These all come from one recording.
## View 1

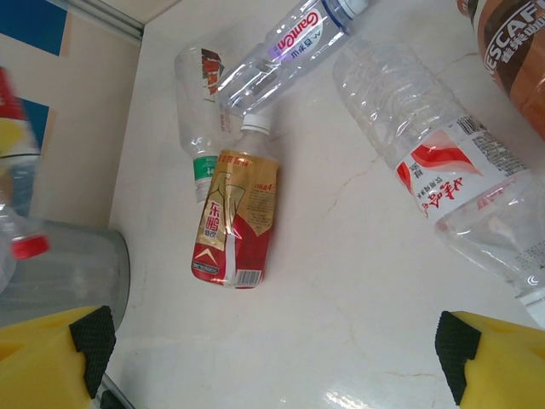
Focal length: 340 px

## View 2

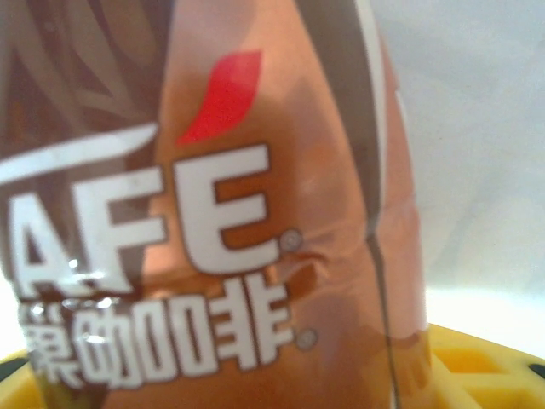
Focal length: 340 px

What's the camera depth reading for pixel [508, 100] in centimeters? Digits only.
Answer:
8.7
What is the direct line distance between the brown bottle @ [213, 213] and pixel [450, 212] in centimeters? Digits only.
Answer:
8.2
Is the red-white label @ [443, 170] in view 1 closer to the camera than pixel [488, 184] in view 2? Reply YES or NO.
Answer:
NO.
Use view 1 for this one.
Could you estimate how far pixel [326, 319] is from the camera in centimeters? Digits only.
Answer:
30.9
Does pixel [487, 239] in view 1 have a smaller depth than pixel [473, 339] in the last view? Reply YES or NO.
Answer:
NO.
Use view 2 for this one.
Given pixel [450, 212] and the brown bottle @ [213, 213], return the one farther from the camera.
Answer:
pixel [450, 212]
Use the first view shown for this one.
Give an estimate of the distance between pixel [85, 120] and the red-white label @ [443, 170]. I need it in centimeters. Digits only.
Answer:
75.3
